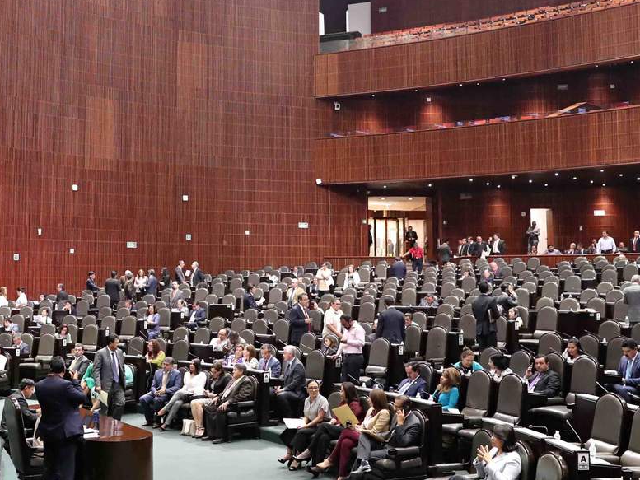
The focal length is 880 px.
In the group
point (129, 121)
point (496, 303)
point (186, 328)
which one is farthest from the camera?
point (129, 121)

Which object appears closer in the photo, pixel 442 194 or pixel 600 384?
pixel 600 384

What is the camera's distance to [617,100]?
23716 millimetres

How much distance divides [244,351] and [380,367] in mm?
1777

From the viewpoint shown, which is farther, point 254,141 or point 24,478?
point 254,141

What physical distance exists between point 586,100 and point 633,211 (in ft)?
10.6

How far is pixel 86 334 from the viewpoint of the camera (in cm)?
1436

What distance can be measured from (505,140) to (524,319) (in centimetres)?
1101

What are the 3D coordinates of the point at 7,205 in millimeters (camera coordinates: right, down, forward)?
(-7124, -781, 19443)

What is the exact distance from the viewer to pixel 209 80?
23783mm

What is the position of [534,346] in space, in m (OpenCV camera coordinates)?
(2.74, 1.36, 11.79)

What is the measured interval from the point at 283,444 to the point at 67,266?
464 inches

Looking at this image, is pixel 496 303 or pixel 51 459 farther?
pixel 496 303

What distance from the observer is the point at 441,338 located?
11.5 m

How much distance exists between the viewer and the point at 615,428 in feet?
24.2

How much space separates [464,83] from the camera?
24274 mm

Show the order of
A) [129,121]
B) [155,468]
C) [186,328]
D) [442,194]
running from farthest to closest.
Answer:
[442,194]
[129,121]
[186,328]
[155,468]

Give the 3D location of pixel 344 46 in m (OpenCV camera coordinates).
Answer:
(0.71, -5.73, 25.98)

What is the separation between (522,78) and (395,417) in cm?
1809

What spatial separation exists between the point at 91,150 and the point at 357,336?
12.3 metres

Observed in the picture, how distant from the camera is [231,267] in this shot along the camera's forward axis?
78.8 feet

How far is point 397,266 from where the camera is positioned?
18903 mm

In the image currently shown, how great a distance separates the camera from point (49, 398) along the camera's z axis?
7.55m
